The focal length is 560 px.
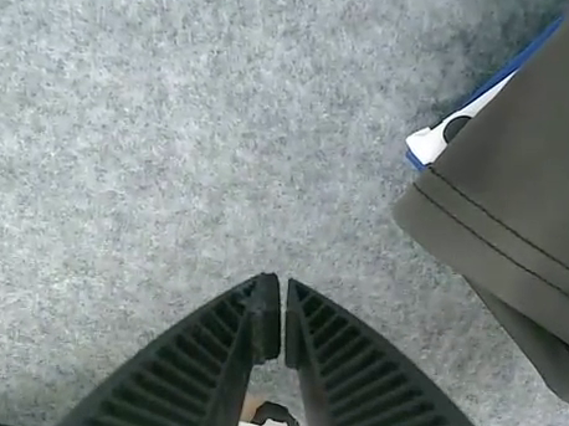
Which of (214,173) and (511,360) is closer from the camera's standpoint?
(214,173)

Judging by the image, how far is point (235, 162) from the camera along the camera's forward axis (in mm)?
223

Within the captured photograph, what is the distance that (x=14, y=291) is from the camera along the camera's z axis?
0.822 ft

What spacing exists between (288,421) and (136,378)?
0.189 metres

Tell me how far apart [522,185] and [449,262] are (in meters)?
0.029

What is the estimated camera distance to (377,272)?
239 millimetres

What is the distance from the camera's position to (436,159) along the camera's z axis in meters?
0.160

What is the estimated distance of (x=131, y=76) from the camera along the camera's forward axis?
0.694ft

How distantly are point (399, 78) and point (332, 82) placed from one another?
2.5cm

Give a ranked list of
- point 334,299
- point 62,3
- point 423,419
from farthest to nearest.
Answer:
point 334,299 > point 62,3 > point 423,419

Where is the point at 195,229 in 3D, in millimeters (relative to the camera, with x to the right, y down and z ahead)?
(-37, 7, 235)

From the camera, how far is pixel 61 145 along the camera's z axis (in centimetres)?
22.4

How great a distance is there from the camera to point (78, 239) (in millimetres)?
239

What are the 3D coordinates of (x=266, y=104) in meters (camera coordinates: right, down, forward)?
(-0.007, -0.041, 0.213)

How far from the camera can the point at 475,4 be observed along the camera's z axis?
7.66 inches

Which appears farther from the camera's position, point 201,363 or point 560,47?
point 560,47

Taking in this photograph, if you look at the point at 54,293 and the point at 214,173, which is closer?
the point at 214,173

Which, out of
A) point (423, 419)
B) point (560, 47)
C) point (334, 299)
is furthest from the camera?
point (334, 299)

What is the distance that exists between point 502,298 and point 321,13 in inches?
4.56

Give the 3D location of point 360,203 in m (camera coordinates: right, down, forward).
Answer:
(0.031, -0.004, 0.226)

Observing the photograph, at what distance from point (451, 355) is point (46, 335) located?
0.182m

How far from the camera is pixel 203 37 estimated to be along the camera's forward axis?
0.672ft

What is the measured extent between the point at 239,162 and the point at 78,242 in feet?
0.252
